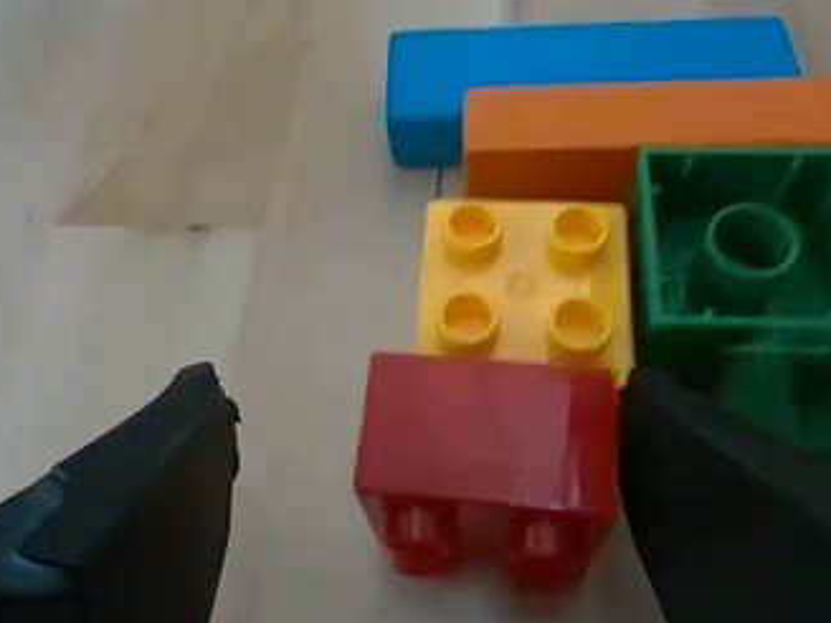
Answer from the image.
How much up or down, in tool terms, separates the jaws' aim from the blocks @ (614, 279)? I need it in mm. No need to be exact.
up by 11
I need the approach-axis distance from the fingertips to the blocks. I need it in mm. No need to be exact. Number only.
18
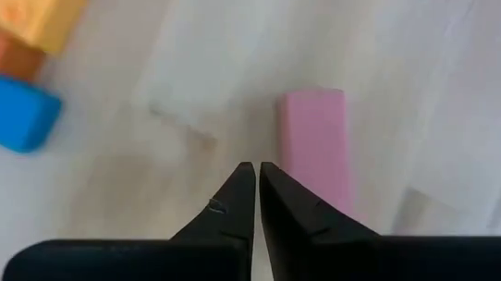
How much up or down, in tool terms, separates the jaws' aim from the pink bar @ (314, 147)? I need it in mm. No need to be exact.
up by 5
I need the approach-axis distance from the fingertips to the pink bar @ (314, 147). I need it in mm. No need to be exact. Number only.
16
